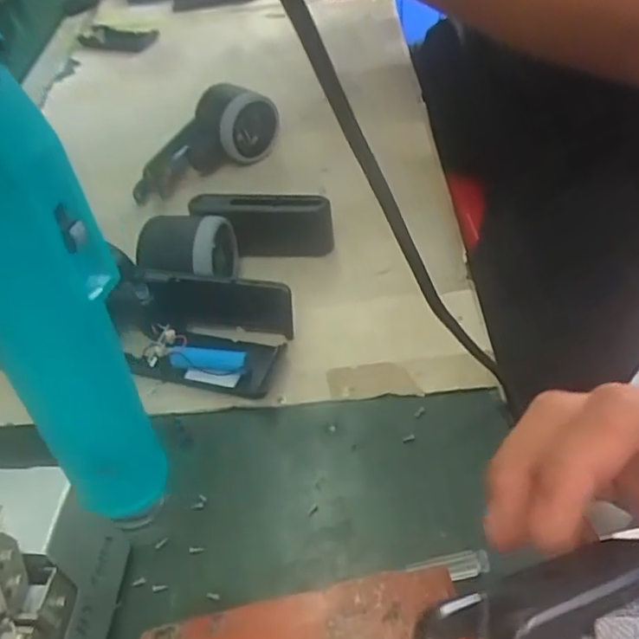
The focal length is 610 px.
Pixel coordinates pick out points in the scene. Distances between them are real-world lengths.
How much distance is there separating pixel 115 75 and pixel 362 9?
295 mm

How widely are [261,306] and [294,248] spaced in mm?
65

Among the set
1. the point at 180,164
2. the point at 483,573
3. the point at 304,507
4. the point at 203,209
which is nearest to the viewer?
the point at 483,573

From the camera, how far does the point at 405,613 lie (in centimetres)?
24.2

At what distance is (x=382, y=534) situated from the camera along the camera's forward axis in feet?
1.00

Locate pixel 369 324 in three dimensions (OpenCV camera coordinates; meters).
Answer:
(0.033, 0.003, 0.407)

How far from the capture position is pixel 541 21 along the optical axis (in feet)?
1.45

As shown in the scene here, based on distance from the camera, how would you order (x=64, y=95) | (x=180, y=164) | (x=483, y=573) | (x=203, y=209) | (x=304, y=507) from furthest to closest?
(x=64, y=95)
(x=180, y=164)
(x=203, y=209)
(x=304, y=507)
(x=483, y=573)

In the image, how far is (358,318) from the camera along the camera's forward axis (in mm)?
412

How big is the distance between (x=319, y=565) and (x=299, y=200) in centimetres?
24.5

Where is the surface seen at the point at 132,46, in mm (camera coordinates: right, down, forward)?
(-243, -354, 793)

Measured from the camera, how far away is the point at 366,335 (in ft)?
1.31

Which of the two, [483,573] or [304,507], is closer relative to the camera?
[483,573]

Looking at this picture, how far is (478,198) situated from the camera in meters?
0.85

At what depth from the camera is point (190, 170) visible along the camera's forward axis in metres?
0.53

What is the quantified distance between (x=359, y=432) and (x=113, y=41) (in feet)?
2.22

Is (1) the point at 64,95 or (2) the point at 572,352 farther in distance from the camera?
(1) the point at 64,95

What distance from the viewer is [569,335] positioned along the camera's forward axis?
1.850ft

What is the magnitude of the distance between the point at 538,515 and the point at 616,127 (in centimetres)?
52.3

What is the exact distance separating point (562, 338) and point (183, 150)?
0.38 meters

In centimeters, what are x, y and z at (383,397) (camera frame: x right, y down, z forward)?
(3.8, 4.6, 36.3)

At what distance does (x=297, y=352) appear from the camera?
1.271ft

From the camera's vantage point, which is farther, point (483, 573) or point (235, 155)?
point (235, 155)
